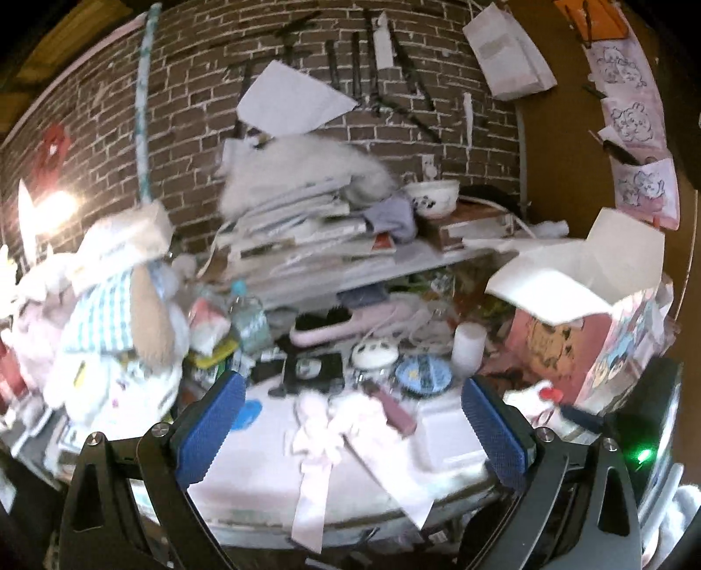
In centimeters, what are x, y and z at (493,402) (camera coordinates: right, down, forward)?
(5.2, 3.7, 8.3)

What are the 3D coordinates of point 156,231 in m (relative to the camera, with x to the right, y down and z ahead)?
(-0.207, -0.073, 0.227)

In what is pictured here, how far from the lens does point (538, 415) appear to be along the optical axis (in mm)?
194

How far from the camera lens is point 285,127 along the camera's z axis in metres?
0.594

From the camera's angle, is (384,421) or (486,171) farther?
(486,171)

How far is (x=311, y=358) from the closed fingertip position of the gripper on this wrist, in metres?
0.215

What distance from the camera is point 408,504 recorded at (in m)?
0.174

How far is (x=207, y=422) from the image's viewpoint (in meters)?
0.075

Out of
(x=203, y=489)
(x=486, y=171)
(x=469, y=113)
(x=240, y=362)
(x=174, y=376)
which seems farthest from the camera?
(x=486, y=171)

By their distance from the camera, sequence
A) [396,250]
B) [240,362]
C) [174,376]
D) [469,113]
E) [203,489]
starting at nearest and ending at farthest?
[203,489] → [174,376] → [240,362] → [396,250] → [469,113]

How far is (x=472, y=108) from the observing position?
625 mm

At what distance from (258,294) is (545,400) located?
410mm

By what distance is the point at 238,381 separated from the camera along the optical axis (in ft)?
0.332

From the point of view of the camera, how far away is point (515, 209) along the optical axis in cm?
55.8

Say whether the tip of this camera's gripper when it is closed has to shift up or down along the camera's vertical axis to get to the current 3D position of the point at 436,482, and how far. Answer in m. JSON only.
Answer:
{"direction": "down", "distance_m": 0.125}

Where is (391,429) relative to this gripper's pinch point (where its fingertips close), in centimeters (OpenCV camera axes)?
(3.9, 8.8, 10.3)

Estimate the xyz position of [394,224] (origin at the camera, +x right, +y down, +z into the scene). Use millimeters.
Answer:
(78, -134, 468)

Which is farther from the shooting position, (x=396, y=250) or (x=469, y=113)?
(x=469, y=113)

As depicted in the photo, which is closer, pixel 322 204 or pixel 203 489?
pixel 203 489

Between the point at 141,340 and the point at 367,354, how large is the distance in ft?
0.847

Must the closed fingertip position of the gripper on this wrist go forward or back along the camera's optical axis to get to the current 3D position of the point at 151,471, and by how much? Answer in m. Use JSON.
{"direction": "back", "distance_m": 0.085}

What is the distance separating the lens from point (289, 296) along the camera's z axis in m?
0.410

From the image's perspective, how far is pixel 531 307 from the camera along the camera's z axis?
0.626 ft

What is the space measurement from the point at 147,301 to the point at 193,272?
0.292 meters

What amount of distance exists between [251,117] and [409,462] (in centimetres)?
79.2

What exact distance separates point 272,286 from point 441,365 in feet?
0.909

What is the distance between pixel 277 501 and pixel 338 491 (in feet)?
0.181
